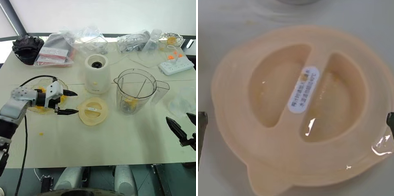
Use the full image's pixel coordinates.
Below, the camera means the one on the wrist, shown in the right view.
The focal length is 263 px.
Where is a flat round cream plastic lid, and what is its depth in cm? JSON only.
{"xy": [306, 108], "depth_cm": 17.0}
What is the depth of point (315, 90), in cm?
17.7
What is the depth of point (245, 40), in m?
0.245
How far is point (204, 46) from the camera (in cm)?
24.4
